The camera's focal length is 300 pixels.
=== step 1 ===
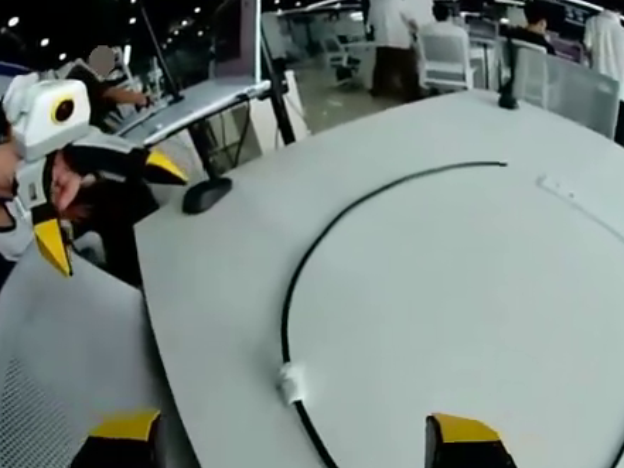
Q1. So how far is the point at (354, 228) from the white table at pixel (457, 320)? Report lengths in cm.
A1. That's roughly 17.0 centimetres.

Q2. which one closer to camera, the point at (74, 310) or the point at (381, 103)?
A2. It looks like the point at (74, 310) is nearer.

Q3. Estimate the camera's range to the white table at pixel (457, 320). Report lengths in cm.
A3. Roughly 24.0 centimetres.

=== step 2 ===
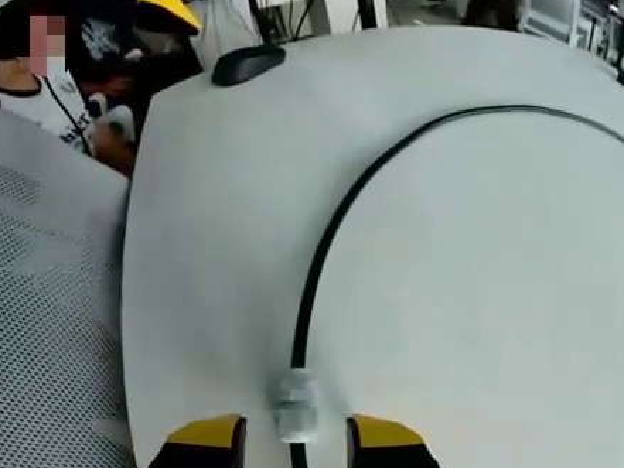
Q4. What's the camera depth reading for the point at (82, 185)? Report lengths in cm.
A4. It's about 21.0 centimetres away.

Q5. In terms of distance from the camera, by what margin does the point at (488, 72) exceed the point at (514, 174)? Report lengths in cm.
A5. Estimated 10.6 centimetres.

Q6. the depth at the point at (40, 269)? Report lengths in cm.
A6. Its depth is about 14.9 centimetres.

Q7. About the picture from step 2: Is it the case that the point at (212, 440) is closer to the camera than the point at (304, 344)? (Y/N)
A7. Y.

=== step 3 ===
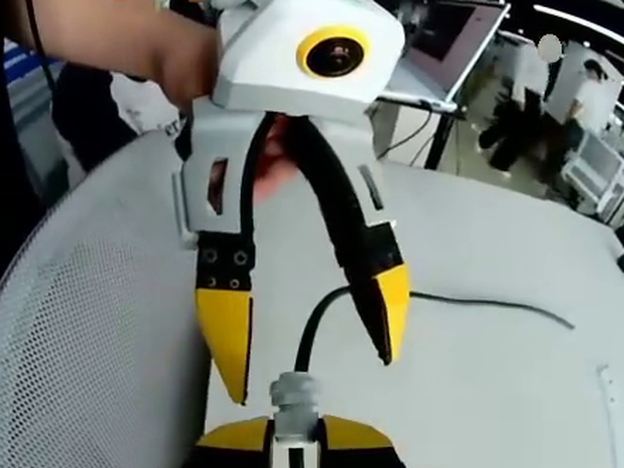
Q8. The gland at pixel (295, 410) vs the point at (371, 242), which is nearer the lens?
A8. The gland at pixel (295, 410), I think.

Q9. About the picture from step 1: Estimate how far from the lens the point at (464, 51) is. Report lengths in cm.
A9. I'd estimate 193.2 centimetres.

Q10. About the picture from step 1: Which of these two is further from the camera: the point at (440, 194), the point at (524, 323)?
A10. The point at (440, 194) lies farther out.

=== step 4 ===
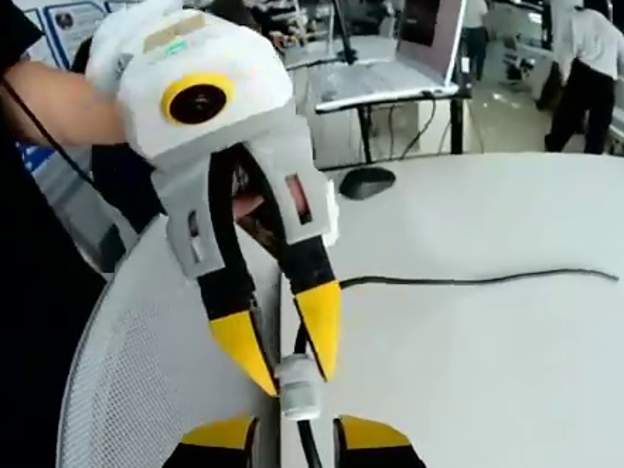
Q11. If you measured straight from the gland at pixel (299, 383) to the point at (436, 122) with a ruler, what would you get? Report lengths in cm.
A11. I get 207.6 centimetres.

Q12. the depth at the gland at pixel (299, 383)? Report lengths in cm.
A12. I'd estimate 12.6 centimetres.

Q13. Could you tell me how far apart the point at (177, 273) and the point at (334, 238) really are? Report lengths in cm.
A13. Around 20.5 centimetres.

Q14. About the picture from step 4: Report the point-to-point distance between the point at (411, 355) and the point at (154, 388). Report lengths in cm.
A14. My estimate is 25.0 centimetres.

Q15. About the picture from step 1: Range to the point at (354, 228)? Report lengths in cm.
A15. Estimated at 36.6 centimetres.

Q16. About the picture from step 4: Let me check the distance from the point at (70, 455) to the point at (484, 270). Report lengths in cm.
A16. Straight line: 45.7 centimetres.

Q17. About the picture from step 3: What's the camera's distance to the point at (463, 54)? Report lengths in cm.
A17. Maybe 41.7 centimetres.

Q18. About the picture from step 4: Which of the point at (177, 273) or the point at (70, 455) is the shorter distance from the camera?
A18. I'd say the point at (70, 455).

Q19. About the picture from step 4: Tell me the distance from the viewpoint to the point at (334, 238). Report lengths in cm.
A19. Depth: 14.3 centimetres.

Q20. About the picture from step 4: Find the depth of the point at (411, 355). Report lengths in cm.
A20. Around 27.9 centimetres.

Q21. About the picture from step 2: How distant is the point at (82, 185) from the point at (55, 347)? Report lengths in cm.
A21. 14.5 centimetres

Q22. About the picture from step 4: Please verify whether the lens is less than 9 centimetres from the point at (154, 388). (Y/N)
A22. N.

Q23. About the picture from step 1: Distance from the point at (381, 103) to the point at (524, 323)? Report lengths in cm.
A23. Approximately 352.9 centimetres.

